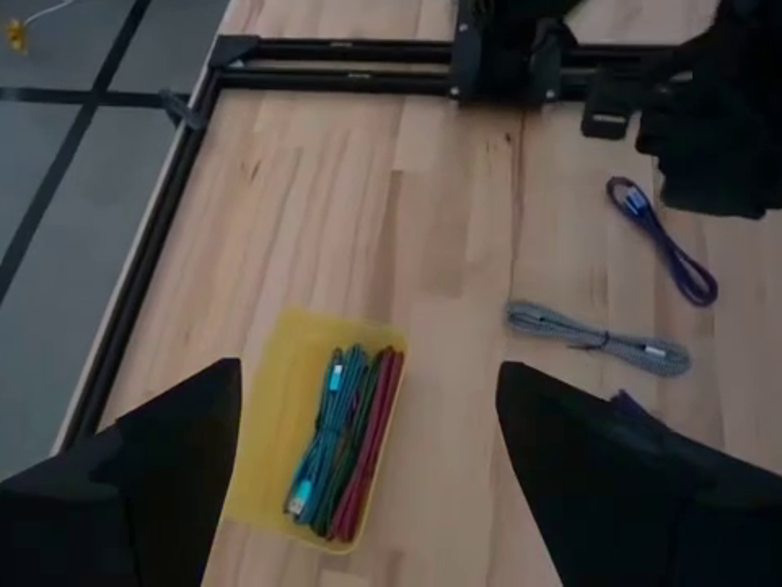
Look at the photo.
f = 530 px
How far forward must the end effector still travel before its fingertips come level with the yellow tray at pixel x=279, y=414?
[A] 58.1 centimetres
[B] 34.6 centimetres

B

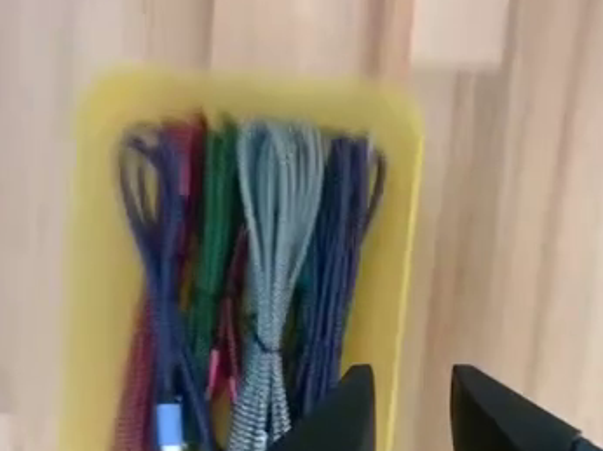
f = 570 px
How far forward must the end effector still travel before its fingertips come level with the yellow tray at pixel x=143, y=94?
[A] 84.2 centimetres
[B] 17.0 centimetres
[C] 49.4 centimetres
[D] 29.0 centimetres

B

